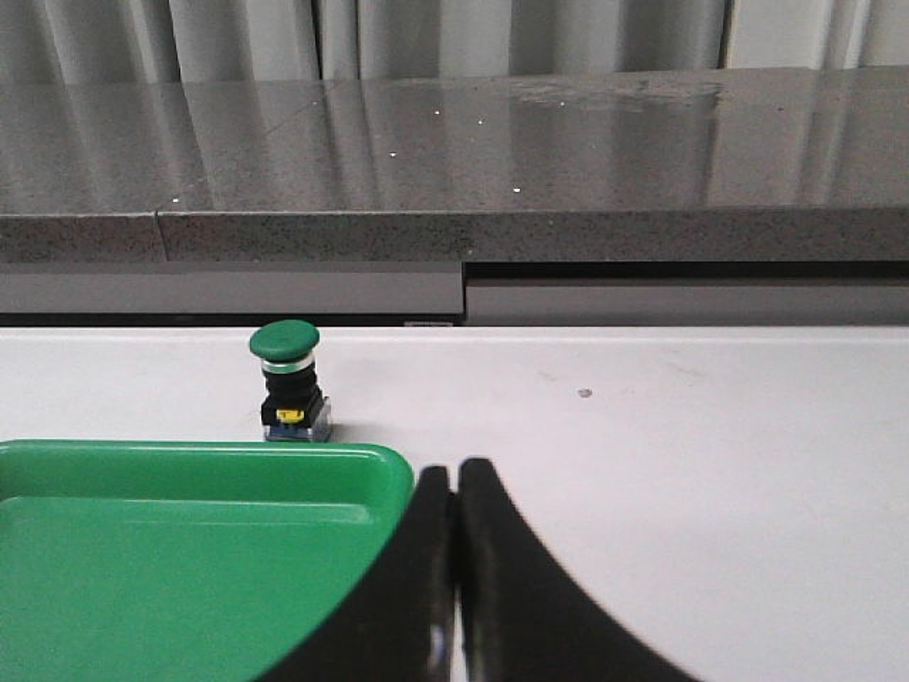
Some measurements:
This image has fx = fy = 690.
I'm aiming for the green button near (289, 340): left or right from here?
Going by the photo, left.
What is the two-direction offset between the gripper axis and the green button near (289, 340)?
The gripper should go 9.2 cm to the left and 7.2 cm down.
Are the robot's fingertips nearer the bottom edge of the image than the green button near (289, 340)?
Yes.
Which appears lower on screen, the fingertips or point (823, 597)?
Point (823, 597) is lower in the picture.
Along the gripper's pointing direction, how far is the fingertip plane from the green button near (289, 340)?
Estimated 26.2 cm.
